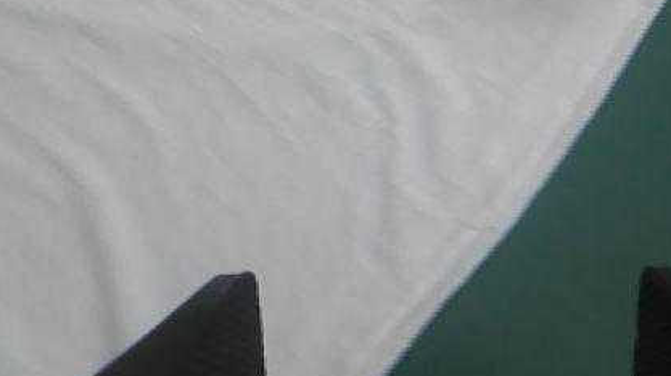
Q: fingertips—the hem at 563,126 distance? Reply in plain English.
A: The Euclidean distance from the gripper fingertips to the hem at 563,126 is 29.6 centimetres.
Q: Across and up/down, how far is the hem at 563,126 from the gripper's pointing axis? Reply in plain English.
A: To center the hem at 563,126 on the tool axis, the gripper moves 6.5 centimetres to the right and 7.5 centimetres down.
